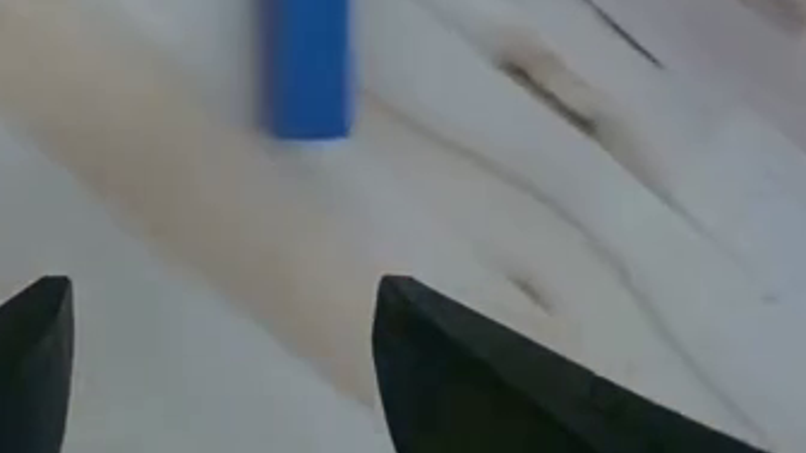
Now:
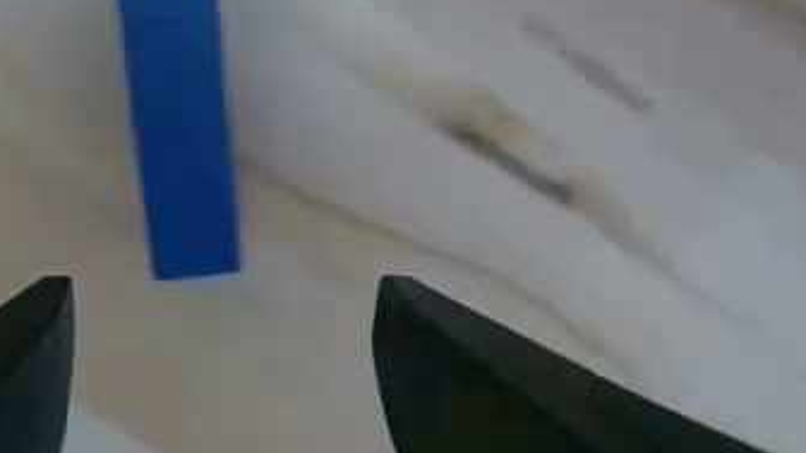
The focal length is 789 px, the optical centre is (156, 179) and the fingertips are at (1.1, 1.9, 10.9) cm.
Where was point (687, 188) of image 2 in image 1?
[690, 133]
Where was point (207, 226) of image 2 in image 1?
[320, 100]
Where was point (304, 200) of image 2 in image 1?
[383, 108]
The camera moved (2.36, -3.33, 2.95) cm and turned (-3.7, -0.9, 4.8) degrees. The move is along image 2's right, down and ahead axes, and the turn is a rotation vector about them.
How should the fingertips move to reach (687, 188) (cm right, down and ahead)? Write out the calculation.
In image 1: (690, 133)
Lens distortion: small
With the camera's turn undone = (690, 133) rotated by (3.7, 0.9, -4.8) degrees = (705, 35)
Disparity in y = 35 - 188 = -153 px
Pixels from centre = 35 - 179 = -144 px
Depth = (focal length * move down - pixels from centre * move ahead) / disparity = (789 * (-3.33) - (-144) * 2.95) / (-153) = (-2627.37 - (-424.8)) / (-153) = -2202.57 / (-153) = 14.4 cm
Right of the camera = (x - centre x) * depth / focal length = (687 - 156) * 14.4 / 789 = 9.7 cm
Down from the camera = (y - centre y) * depth / focal length = (188 - 179) * 14.4 / 789 = 0.2 cm
Offset = (right, down, depth) - fingertips = (9.7, 0.2, 14.4) - (1.1, 1.9, 10.9) = (8.6, -1.7, 3.5) cm
Between the fingers? no
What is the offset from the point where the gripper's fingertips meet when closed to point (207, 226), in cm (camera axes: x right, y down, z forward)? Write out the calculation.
In image 1: (320, 100)
Lens distortion: small
With the camera's turn undone = (320, 100) rotated by (3.7, 0.9, -4.8) degrees = (325, 34)
Disparity in y = 34 - 226 = -192 px
Pixels from centre = 34 - 179 = -145 px
Depth = (focal length * move down - pixels from centre * move ahead) / disparity = (789 * (-3.33) - (-145) * 2.95) / (-192) = (-2627.37 - (-427.75)) / (-192) = -2199.62 / (-192) = 11.5 cm
Right of the camera = (x - centre x) * depth / focal length = (207 - 156) * 11.5 / 789 = 0.7 cm
Down from the camera = (y - centre y) * depth / focal length = (226 - 179) * 11.5 / 789 = 0.7 cm
Offset = (right, down, depth) - fingertips = (0.7, 0.7, 11.5) - (1.1, 1.9, 10.9) = (-0.4, -1.2, 0.6) cm
Between the fingers? maybe
